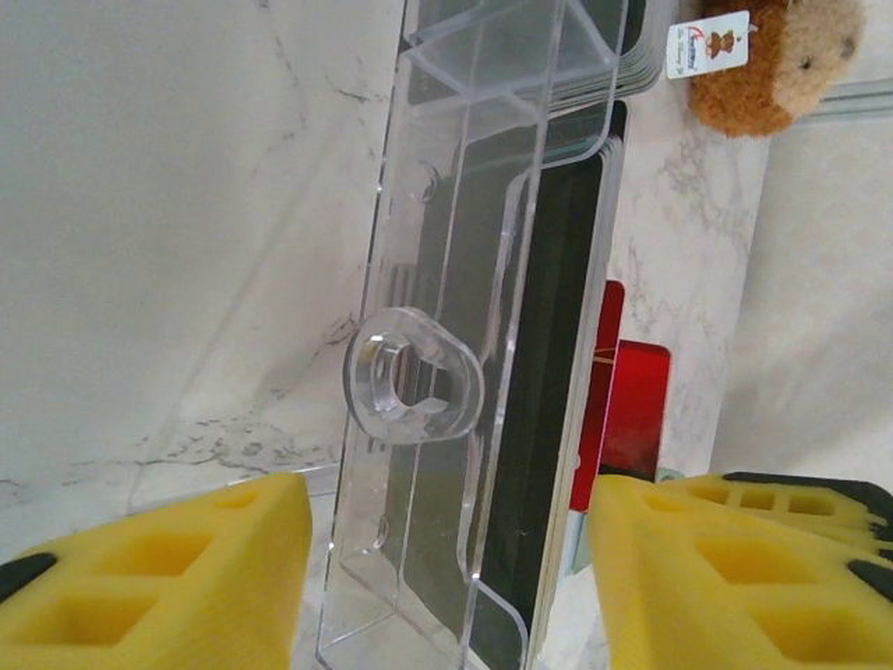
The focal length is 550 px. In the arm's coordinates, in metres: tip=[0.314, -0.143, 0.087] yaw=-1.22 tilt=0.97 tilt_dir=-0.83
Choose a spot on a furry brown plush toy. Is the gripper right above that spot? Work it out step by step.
Furry brown plush toy: at (804, 41)
Spot straight below the gripper: (212, 410)
Error right in the picture ~ 0.377 m
Error up in the picture ~ 0.168 m
Picture right, in the arm's axes = (cos(yaw), sin(yaw)) = (cos(-1.22), sin(-1.22)) = (0.344, -0.939)
Picture up, in the arm's axes = (-sin(yaw), cos(yaw)) = (0.939, 0.344)
Move = error right * picture right + error up * picture up = 0.377 * (0.344, -0.939) + 0.168 * (0.939, 0.344) = (0.287, -0.296) m
New position = tip + move = (0.314, -0.143) + (0.287, -0.296) = (0.601, -0.439) m
Distance to move = sqrt(0.287**2 + (-0.296)**2) = 0.412 m
Lined up (within 0.02 m)? 0.412 >= 0.02, so no
